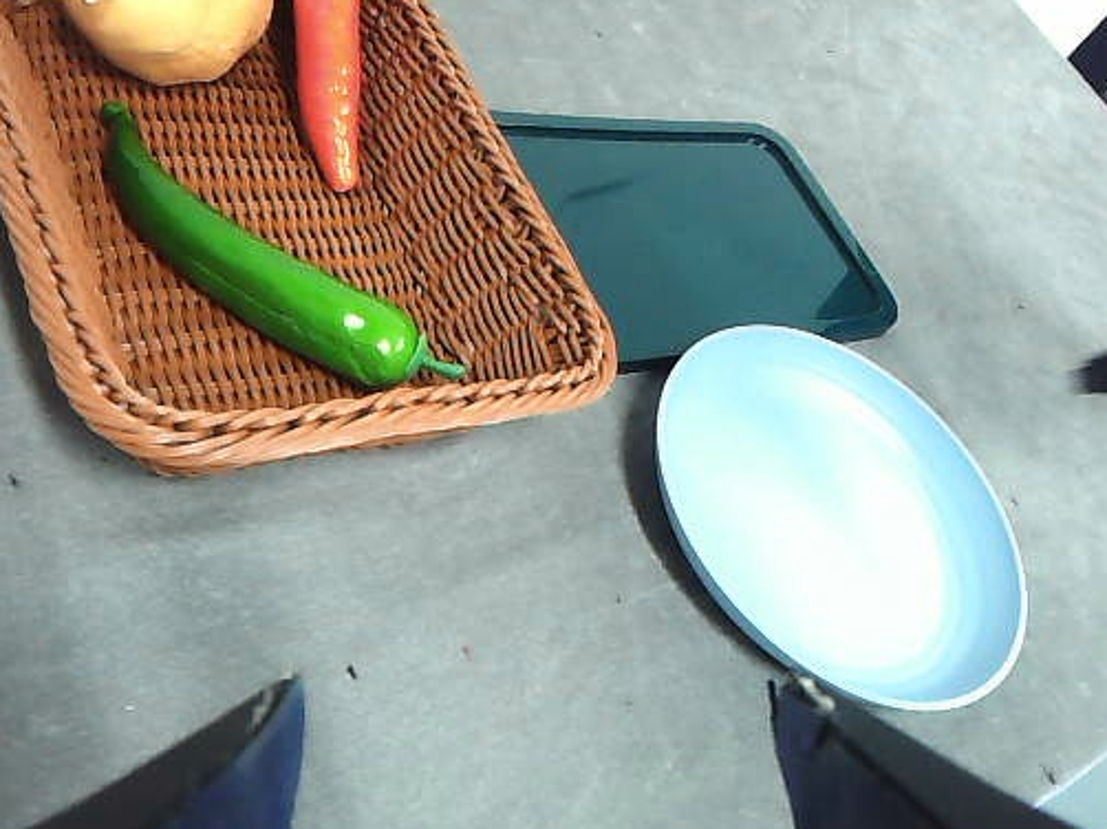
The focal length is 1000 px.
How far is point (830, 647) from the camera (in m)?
0.434
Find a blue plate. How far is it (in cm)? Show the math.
Position in the image: (922, 638)
Edge pixels: (679, 362), (998, 682)
Apparent size = sqrt((998 - 679)^2 + (682 - 362)^2) = 452 px
True size ≈ 19.4 cm
Distance from the camera = focal length * true size / apparent size = 1000 * 19.4 / 452 = 42.9 cm
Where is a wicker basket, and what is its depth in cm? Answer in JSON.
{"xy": [65, 307], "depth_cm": 28.6}
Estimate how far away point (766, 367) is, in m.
0.495
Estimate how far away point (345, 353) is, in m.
0.355
